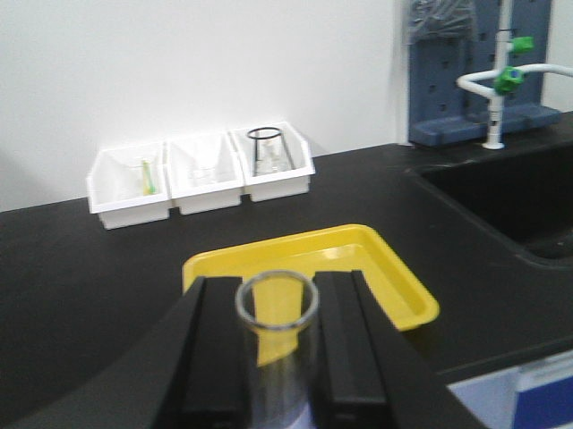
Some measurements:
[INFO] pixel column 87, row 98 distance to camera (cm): 102.5
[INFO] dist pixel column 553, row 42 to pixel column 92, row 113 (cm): 122.7
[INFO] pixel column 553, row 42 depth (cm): 122.3
